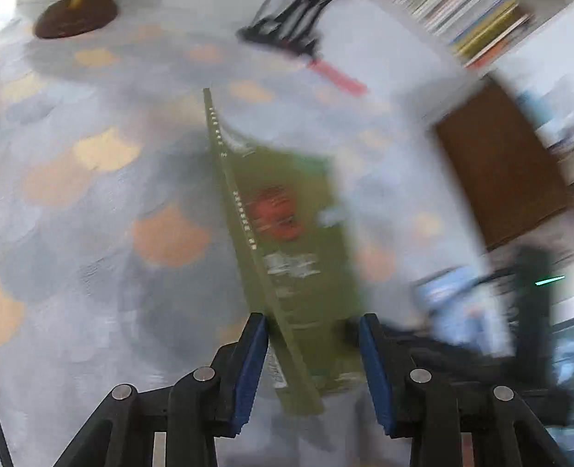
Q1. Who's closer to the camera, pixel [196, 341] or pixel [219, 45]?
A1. pixel [196, 341]

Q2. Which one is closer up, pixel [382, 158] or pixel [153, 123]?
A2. pixel [153, 123]

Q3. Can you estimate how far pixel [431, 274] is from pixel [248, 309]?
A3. 233 mm

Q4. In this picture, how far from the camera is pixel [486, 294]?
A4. 376 mm

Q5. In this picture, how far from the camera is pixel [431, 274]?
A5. 305 mm

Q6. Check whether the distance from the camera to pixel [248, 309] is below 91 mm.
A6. no

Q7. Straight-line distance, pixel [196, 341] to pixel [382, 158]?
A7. 336 mm

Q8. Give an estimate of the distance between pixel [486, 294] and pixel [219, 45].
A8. 560 mm

